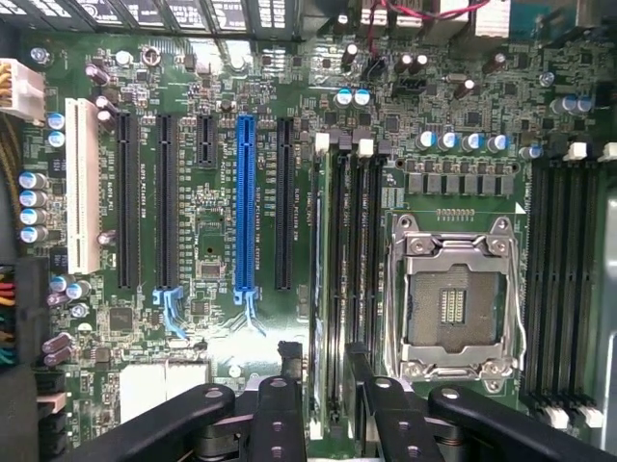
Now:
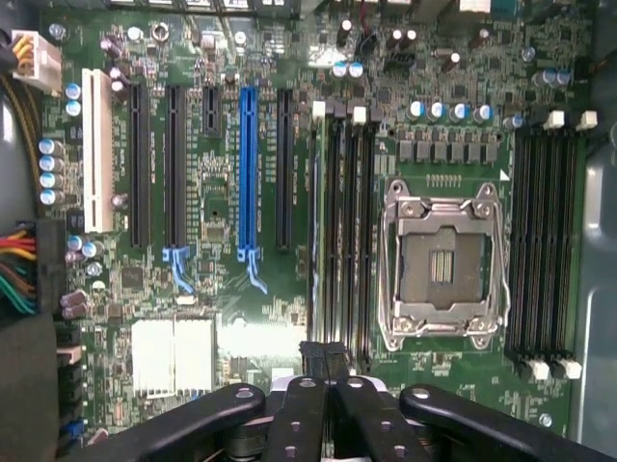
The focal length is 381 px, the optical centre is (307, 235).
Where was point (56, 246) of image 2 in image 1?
[38, 288]
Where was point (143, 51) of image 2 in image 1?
[132, 77]
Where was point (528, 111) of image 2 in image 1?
[546, 140]
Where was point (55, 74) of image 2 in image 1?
[37, 102]
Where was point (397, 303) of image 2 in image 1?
[405, 346]
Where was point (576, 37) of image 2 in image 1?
[597, 60]
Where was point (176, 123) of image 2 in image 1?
[168, 154]
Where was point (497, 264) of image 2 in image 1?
[512, 303]
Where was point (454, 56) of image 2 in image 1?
[468, 83]
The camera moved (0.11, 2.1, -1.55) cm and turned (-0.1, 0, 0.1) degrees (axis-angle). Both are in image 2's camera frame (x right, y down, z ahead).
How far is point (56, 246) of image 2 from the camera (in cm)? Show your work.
In image 1: (38, 288)
Lens distortion: small
Corrected for the turn = (38, 288) rotated by (0.1, 0, -0.1) degrees = (38, 288)
Parallax in y = 288 - 246 = 42 px
Pixels from centre = 288 - 235 = 53 px
Depth = (focal length * move down - pixels from centre * move ahead) / parallax = (381 * 2.1 - 53 * (-1.55)) / 42 = (800.1 - (-82.15)) / 42 = 882.25 / 42 = 21.0 cm
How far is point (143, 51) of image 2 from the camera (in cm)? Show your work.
In image 1: (132, 77)
Lens distortion: small
Corrected for the turn = (132, 77) rotated by (0.1, 0, -0.1) degrees = (132, 77)
Parallax in y = 77 - 51 = 26 px
Pixels from centre = 77 - 235 = -158 px
Depth = (focal length * move down - pixels from centre * move ahead) / parallax = (381 * 2.1 - (-158) * (-1.55)) / 26 = (800.1 - 244.9) / 26 = 555.2 / 26 = 21.4 cm
